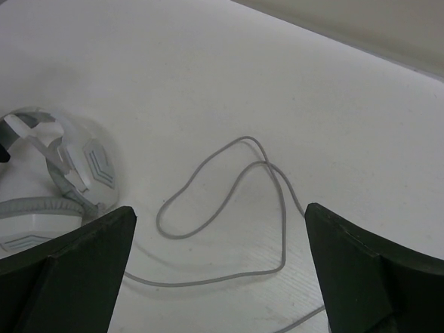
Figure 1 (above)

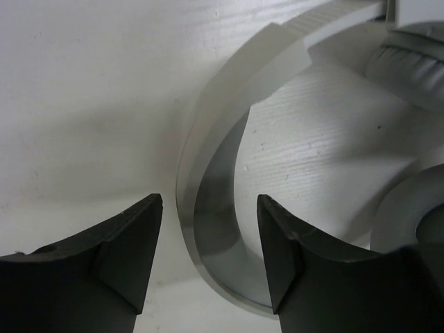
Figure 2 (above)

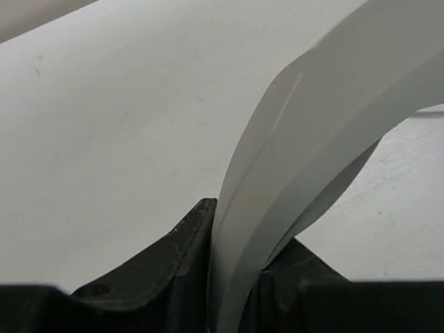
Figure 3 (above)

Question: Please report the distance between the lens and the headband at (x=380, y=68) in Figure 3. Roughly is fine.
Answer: around 7cm

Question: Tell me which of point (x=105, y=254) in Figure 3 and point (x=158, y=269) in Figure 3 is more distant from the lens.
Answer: point (x=105, y=254) in Figure 3

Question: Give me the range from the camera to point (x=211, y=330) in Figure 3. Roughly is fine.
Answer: around 10cm

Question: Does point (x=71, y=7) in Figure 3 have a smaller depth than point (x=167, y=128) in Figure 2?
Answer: no

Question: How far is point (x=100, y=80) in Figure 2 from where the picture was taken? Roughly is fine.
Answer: around 16cm

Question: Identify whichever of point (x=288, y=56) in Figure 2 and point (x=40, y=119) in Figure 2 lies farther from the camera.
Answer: point (x=40, y=119) in Figure 2

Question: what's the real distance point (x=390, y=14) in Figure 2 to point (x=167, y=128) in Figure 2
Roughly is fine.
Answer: around 12cm

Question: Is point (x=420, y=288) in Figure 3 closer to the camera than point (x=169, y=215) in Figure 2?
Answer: yes

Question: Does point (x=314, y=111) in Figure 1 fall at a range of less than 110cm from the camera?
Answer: yes

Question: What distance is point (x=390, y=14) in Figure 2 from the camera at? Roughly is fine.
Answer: around 8cm

